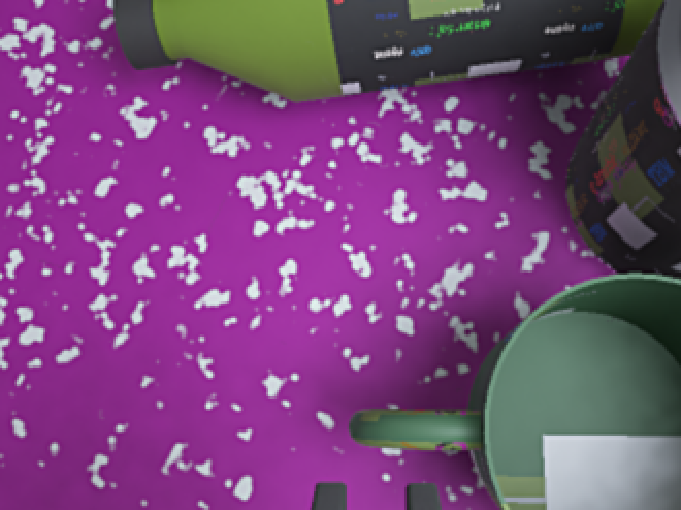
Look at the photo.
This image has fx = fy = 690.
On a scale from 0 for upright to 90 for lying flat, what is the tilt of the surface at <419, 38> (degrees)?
29

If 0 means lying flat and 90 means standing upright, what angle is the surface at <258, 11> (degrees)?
44

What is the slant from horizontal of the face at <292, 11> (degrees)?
36

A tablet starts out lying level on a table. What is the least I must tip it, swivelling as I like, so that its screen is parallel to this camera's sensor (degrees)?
14

